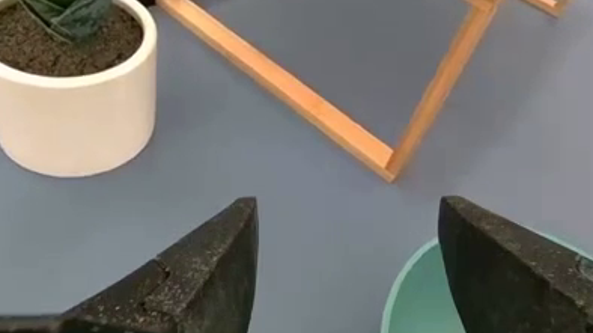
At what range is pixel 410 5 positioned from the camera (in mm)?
494

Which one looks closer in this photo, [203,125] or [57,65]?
[57,65]

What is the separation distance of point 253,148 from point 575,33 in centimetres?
42.8

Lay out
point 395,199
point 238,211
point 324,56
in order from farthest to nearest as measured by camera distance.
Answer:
1. point 324,56
2. point 395,199
3. point 238,211

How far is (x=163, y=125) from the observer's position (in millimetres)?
325

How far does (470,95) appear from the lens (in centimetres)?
42.2

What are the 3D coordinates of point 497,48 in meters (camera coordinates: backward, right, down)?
(-0.480, 0.203, -0.118)

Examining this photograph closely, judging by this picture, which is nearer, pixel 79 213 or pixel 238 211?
pixel 238 211

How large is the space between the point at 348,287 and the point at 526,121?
0.24 m

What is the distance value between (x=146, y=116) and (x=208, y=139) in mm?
46

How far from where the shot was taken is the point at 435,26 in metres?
0.48

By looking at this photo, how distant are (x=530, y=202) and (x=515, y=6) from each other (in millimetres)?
301

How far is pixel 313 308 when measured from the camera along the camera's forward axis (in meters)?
0.27

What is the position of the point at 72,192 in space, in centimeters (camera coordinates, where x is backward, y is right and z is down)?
(-28.1, -12.7, 1.4)

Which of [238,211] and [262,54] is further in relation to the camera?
[262,54]

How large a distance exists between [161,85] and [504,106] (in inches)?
11.44

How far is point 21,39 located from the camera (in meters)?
0.25

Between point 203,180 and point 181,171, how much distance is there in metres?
0.01

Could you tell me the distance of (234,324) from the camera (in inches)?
3.27

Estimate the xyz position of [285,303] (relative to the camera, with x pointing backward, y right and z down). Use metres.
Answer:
(-0.268, -0.006, 0.073)

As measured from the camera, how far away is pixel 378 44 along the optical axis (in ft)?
1.44

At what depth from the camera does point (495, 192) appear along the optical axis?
35.5 centimetres

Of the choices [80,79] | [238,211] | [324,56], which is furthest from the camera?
[324,56]
